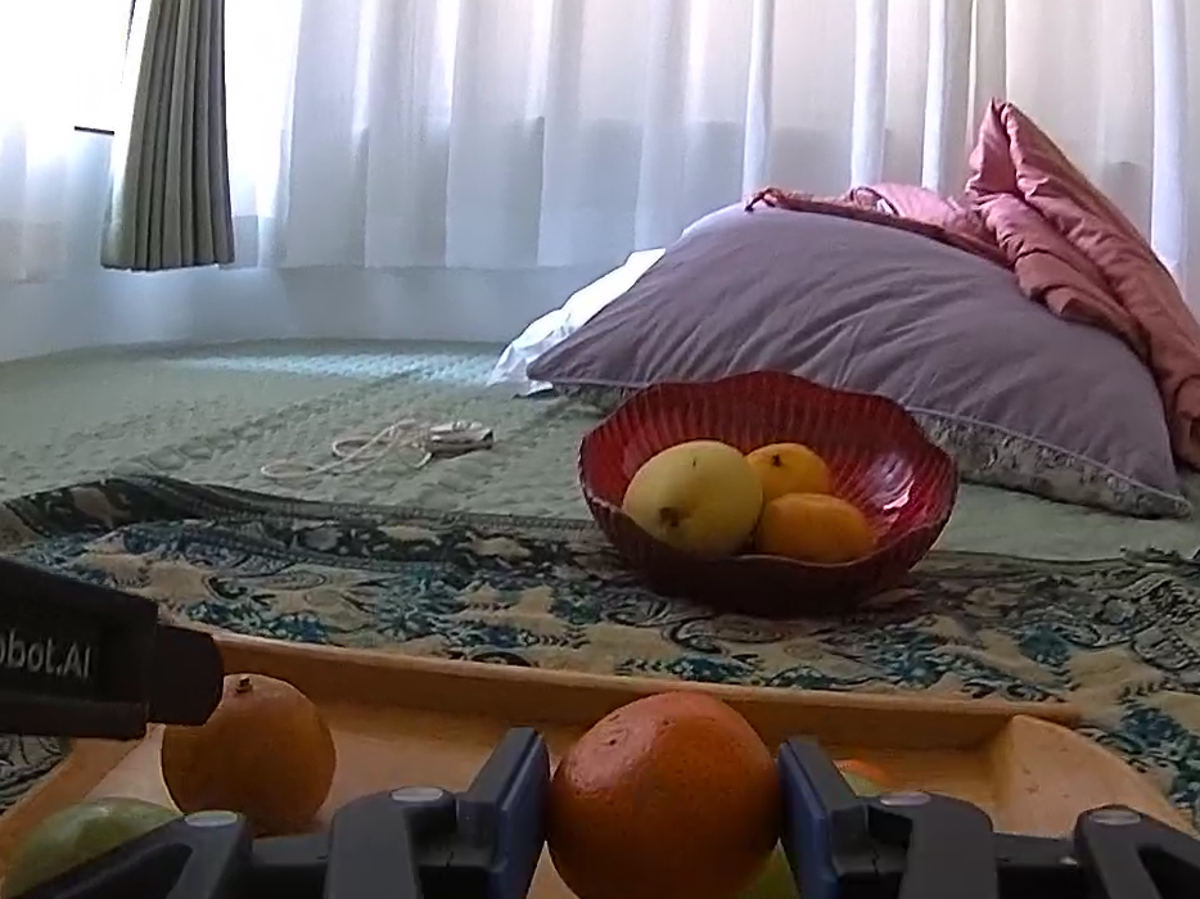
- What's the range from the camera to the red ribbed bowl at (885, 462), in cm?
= 56.6
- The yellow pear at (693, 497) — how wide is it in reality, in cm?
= 6.8
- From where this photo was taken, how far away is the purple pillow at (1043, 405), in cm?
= 81.4
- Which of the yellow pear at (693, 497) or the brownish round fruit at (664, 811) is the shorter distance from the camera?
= brownish round fruit
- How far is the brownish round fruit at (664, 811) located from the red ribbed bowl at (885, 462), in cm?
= 47.2
